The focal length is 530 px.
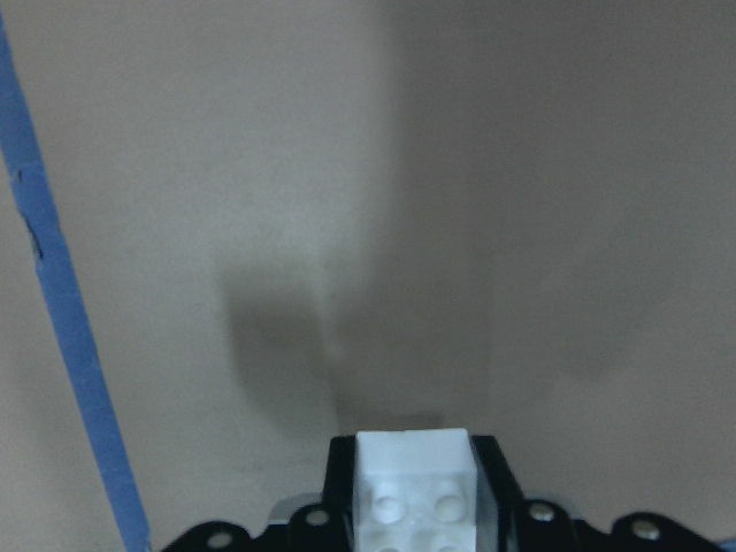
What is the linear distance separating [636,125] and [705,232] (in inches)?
1.46

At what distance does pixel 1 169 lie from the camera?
14.1cm

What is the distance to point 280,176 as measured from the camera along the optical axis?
0.143 meters

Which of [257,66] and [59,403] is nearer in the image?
[257,66]

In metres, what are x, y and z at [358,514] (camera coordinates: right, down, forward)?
(-0.004, 0.062, 0.138)

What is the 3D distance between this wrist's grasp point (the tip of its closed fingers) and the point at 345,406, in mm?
27

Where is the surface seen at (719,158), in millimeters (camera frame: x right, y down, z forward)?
(93, -31, 142)

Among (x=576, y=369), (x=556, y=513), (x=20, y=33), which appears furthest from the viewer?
(x=576, y=369)

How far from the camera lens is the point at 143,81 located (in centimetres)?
13.5

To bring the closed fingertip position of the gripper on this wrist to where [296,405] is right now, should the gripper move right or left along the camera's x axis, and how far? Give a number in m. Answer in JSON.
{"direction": "left", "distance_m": 0.035}

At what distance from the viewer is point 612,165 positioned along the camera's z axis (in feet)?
0.467

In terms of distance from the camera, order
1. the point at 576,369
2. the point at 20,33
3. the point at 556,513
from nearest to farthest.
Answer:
1. the point at 556,513
2. the point at 20,33
3. the point at 576,369

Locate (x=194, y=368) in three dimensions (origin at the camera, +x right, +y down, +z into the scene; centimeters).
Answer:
(-5.3, 2.8, 15.8)

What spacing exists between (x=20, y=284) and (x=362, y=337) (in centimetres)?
9.9

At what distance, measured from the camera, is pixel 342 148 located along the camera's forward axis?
5.53 inches

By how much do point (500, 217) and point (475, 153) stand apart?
19 mm

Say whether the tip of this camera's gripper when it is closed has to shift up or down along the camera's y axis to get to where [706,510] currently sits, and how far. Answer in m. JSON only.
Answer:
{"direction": "down", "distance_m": 0.019}

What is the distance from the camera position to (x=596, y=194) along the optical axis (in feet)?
0.474

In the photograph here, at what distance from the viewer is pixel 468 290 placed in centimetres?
15.2

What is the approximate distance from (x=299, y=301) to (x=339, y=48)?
0.069 meters

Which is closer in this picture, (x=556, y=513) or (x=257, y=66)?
(x=556, y=513)

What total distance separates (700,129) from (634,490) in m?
0.113

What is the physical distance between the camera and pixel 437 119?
13.9cm

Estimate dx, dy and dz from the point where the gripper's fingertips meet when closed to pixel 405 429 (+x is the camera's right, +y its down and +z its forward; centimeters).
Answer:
(-0.2, -1.1, 0.4)

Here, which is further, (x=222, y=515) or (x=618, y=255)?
(x=222, y=515)

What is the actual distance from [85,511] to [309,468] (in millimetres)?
75

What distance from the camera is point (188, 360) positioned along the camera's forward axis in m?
0.158
